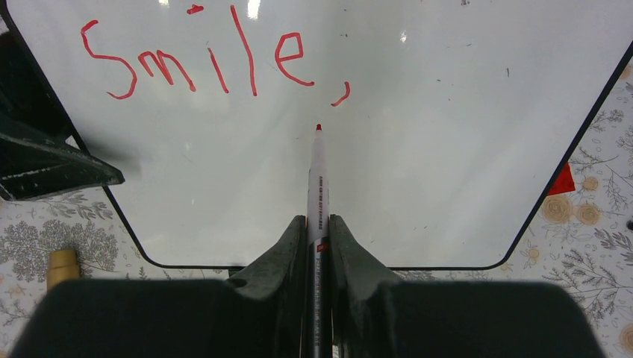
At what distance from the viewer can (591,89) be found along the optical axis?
0.22 meters

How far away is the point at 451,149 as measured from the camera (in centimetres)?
25.9

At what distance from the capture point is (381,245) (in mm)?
353

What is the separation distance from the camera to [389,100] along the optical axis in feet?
0.77

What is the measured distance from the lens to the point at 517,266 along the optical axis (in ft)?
1.32

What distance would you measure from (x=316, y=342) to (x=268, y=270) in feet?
0.08

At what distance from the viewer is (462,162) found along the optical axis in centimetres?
26.7

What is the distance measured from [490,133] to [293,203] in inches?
7.00

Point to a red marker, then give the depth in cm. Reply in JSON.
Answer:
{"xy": [318, 175], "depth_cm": 15.8}

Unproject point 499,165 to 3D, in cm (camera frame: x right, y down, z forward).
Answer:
(15.0, -1.4, 26.7)

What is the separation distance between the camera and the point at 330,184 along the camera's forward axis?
29.2 centimetres

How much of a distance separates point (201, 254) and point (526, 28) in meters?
0.36

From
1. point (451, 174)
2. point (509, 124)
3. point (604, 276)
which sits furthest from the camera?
point (604, 276)

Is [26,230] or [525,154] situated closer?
[525,154]

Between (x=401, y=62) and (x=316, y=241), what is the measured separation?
0.494 ft

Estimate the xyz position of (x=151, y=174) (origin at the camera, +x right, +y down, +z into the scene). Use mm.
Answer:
(-151, -8, 289)

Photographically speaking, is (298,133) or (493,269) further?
(493,269)

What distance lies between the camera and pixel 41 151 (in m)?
0.23
